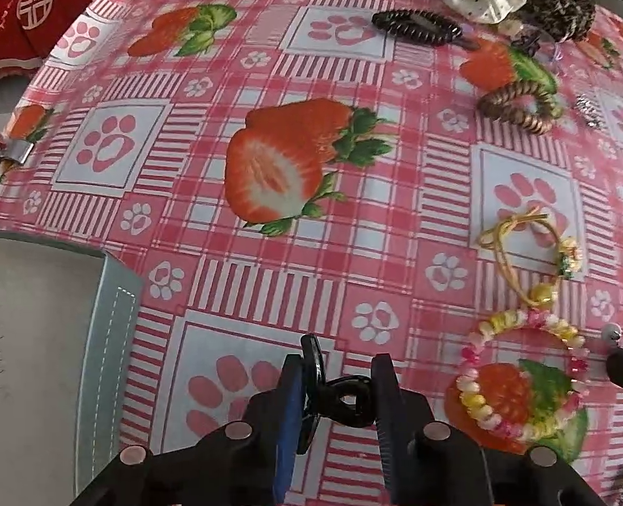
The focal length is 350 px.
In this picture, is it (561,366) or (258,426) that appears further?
(561,366)

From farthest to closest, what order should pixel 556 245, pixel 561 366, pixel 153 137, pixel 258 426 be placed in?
1. pixel 153 137
2. pixel 556 245
3. pixel 561 366
4. pixel 258 426

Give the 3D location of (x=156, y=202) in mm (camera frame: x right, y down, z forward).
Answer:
(-81, -27, 169)

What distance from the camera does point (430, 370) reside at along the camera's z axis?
135mm

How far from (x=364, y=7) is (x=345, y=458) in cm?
29.8

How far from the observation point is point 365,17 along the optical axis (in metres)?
0.22

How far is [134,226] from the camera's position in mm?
165

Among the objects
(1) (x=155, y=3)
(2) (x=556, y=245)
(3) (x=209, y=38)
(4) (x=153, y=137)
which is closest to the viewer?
(2) (x=556, y=245)

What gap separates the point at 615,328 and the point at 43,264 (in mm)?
312

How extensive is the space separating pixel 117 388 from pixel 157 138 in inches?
5.42

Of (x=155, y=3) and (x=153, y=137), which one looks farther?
(x=155, y=3)

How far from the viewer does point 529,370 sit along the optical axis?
0.432 ft

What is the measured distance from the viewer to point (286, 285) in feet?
0.49

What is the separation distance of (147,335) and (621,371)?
0.753 feet

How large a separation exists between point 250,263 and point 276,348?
1.56 inches

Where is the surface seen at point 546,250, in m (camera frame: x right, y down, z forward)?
(0.121, -0.003, 0.152)

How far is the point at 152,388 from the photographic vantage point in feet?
0.45

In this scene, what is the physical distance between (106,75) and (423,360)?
0.952 feet

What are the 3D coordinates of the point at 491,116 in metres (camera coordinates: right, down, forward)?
(0.103, -0.082, 0.175)

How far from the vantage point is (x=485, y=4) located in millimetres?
205

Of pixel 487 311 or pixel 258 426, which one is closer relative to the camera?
pixel 258 426

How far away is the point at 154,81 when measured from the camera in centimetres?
20.4

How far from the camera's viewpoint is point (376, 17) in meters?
0.21
